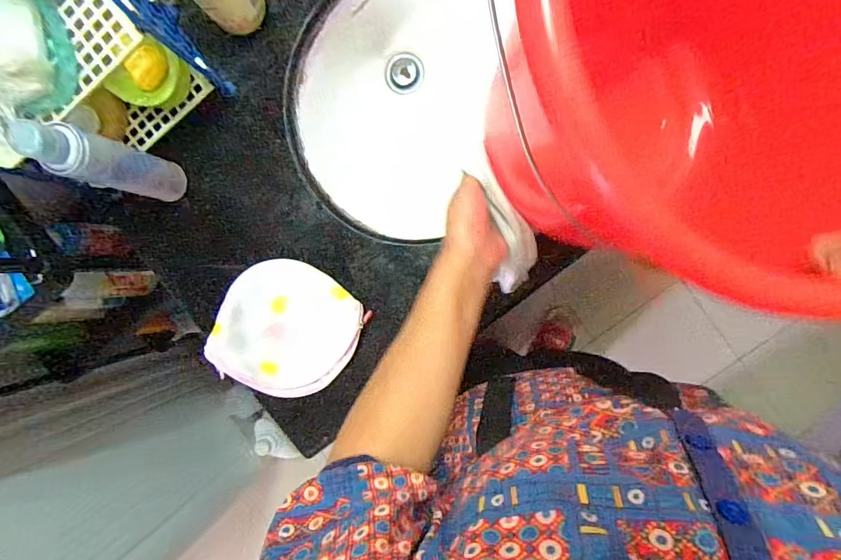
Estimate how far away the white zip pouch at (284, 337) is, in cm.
57.9
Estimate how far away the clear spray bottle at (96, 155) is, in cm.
49.2
